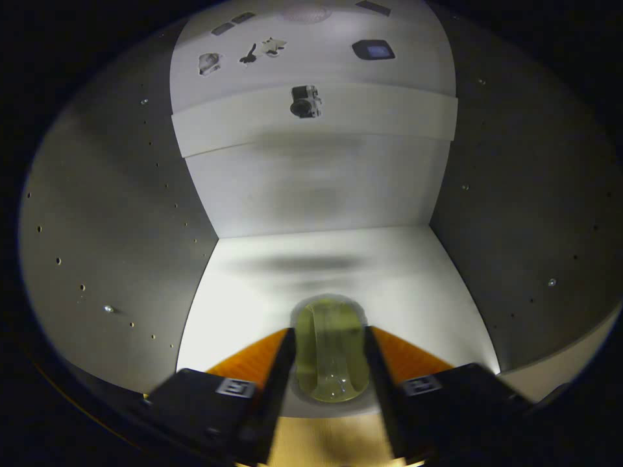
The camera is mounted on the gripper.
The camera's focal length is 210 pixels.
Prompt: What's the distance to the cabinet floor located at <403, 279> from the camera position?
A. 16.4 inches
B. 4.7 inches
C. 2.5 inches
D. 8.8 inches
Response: D

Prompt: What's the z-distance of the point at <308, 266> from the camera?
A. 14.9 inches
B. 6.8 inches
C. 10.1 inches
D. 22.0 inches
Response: C

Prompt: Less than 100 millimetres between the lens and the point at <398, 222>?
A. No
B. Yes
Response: A

